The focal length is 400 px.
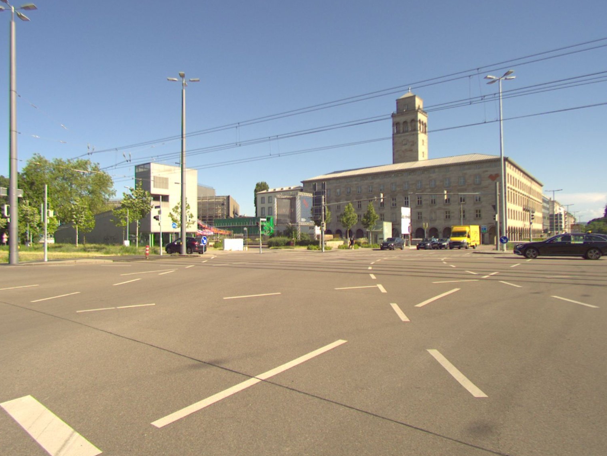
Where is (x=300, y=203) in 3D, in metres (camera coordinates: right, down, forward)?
(-0.58, -3.86, 65.63)

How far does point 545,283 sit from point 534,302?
3.47m

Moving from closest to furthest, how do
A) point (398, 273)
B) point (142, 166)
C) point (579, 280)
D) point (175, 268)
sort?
point (579, 280), point (398, 273), point (175, 268), point (142, 166)

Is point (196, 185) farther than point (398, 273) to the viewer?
Yes

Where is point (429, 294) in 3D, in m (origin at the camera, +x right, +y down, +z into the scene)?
(2.77, 1.44, 9.20)

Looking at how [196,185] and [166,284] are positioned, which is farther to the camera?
[196,185]

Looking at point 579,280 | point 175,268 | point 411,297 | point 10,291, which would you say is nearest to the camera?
point 411,297

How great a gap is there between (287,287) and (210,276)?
407 centimetres

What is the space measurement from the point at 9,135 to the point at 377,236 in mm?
56680

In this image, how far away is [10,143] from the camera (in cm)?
2113

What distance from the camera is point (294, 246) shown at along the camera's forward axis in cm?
5510

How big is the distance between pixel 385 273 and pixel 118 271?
10.4 meters

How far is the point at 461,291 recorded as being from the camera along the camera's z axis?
9.71 meters

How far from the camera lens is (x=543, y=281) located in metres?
11.6

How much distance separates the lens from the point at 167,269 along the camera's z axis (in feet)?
54.1

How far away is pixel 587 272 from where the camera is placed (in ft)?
47.3

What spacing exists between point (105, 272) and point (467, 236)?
4259 centimetres

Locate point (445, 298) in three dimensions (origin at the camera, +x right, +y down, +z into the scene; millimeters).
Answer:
(2932, 1420, 8660)

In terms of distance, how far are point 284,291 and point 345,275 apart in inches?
154

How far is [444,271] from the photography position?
14970 millimetres

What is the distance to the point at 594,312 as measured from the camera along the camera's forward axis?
7199 millimetres

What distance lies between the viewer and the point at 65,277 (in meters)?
13.6

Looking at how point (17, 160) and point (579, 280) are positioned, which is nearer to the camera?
point (579, 280)
